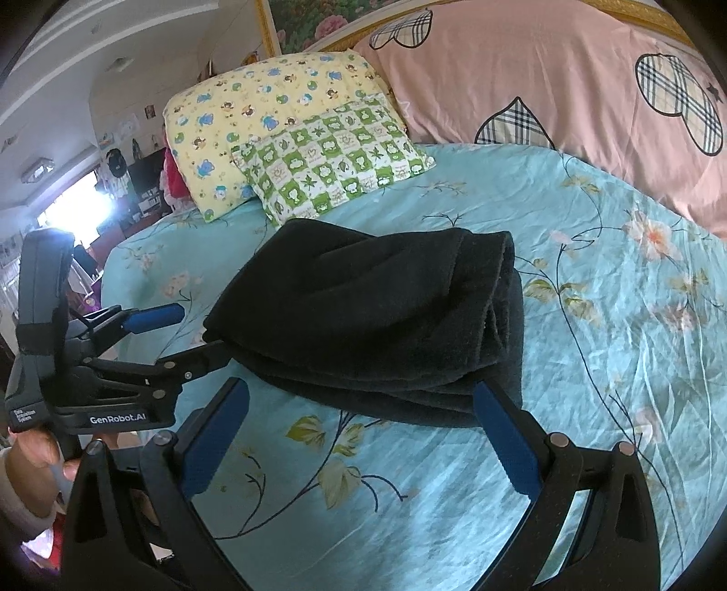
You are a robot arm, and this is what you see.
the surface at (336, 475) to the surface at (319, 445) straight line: 0.025 metres.
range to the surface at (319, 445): 0.164 metres.
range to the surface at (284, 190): 0.445 metres.
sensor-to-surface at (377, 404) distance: 0.168 metres.
